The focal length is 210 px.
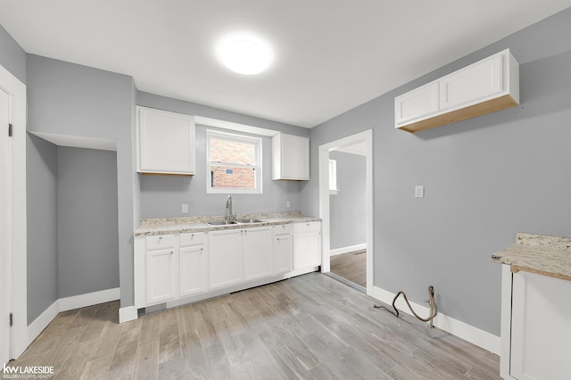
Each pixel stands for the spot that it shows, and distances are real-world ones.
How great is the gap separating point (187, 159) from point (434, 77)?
2940mm

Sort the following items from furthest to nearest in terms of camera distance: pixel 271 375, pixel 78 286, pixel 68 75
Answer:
pixel 78 286
pixel 68 75
pixel 271 375

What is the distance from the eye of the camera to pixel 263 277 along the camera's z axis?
3.04m

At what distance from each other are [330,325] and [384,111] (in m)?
2.52

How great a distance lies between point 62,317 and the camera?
7.43ft

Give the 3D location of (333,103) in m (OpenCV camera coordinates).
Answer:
(0.66, -1.19, 2.94)

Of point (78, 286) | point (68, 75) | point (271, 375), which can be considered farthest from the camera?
point (78, 286)

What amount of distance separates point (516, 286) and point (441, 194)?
1046mm

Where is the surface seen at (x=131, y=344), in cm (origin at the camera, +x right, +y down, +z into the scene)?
(-135, 136, 185)

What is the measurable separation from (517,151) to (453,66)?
3.14ft

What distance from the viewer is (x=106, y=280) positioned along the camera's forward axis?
2621mm

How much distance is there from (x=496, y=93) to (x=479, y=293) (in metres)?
1.63

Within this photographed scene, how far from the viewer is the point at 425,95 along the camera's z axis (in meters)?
1.92

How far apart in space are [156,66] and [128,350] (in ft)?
8.46

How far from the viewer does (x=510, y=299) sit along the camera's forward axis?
4.04 ft

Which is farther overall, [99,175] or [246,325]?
[99,175]

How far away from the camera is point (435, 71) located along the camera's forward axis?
2125 millimetres

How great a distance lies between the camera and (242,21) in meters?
1.53

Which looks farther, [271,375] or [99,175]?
[99,175]

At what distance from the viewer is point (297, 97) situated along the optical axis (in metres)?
2.74

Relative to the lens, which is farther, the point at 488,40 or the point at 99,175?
the point at 99,175

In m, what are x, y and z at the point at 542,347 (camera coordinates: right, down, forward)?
(1.38, 0.85, 1.14)

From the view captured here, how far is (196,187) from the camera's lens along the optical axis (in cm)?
316
